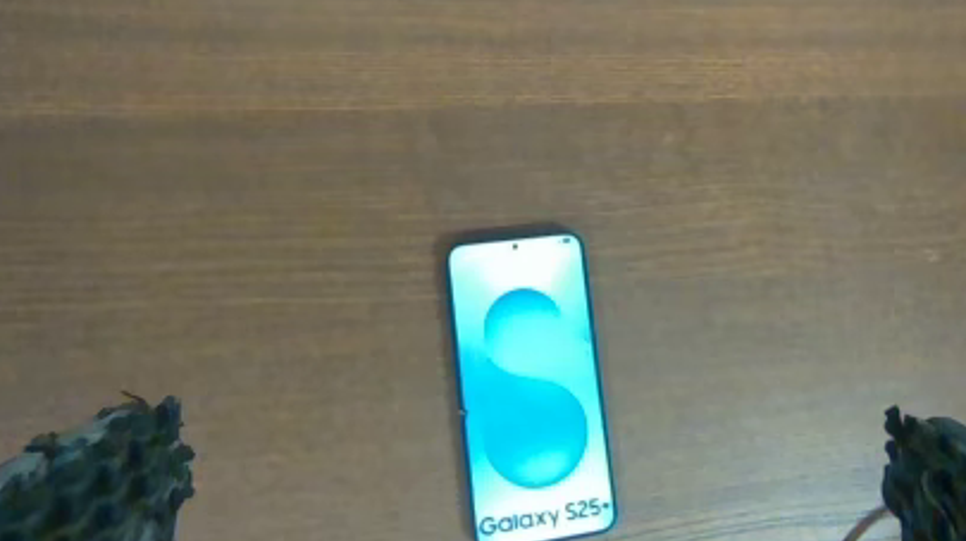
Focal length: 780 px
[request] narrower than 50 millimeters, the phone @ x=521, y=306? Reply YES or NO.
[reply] NO.
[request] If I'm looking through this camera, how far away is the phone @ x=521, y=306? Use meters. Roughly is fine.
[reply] Roughly 0.41 meters.
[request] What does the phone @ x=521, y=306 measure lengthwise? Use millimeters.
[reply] close to 156 millimeters
